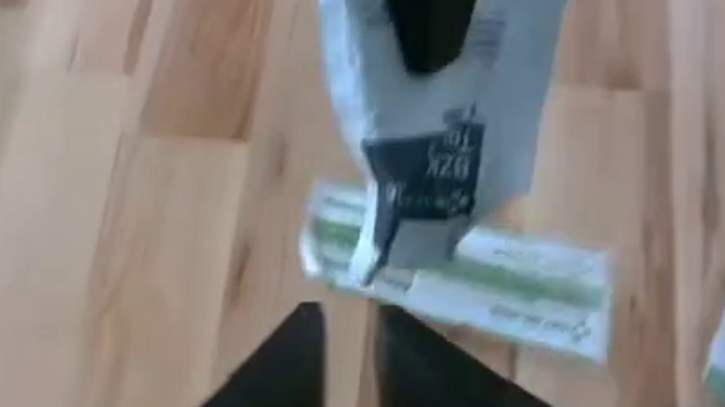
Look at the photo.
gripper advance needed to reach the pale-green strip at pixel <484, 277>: 6.3 cm
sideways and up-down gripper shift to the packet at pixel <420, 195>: Right 1.0 cm; up 2.8 cm
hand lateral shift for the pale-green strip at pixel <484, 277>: Right 4.3 cm
